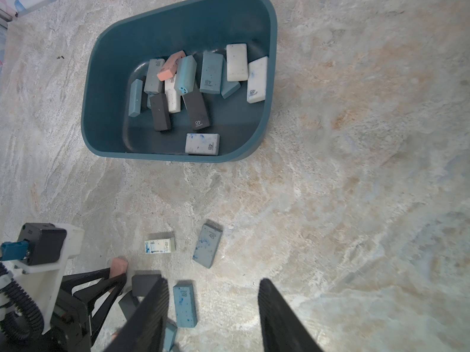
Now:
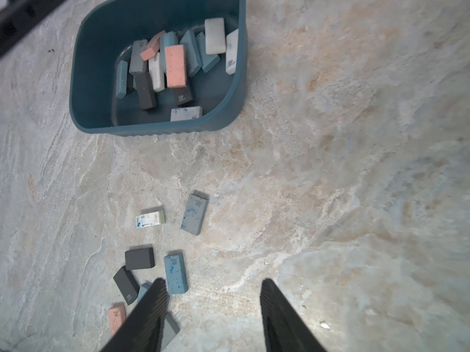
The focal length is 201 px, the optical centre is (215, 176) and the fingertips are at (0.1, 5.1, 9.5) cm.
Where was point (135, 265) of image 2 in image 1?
[142, 292]
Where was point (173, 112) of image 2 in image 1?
[189, 137]
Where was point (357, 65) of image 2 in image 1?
[387, 108]
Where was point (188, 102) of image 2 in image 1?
[205, 128]
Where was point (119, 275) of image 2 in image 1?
[125, 300]
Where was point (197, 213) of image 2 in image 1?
[210, 245]
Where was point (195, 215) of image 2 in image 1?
[208, 247]
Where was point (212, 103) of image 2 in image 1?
[231, 132]
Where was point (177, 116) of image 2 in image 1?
[192, 142]
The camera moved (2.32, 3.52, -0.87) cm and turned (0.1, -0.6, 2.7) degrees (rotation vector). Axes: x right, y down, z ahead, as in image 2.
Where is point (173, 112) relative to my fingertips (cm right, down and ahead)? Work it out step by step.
Match in image 1: (189, 137)
Lens distortion: small, but non-square pixels can throw off triangulation
Depth by eye ≈ 27.2 cm
Right of the camera ≈ -5.6 cm
Down from the camera ≈ -8.1 cm
Offset = (right, down, depth) − fingertips = (-5.6, -8.1, 27.2) − (0.1, 5.1, 9.5) = (-5.7, -13.2, 17.7) cm
Between the fingers? no
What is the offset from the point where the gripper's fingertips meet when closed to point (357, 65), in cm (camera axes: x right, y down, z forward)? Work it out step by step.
Match in image 1: (387, 108)
Lens distortion: small, but non-square pixels can throw off triangulation
Depth by eye ≈ 20.4 cm
Right of the camera ≈ 14.6 cm
Down from the camera ≈ -10.5 cm
Offset = (right, down, depth) − fingertips = (14.6, -10.5, 20.4) − (0.1, 5.1, 9.5) = (14.5, -15.6, 10.9) cm
Between the fingers? no
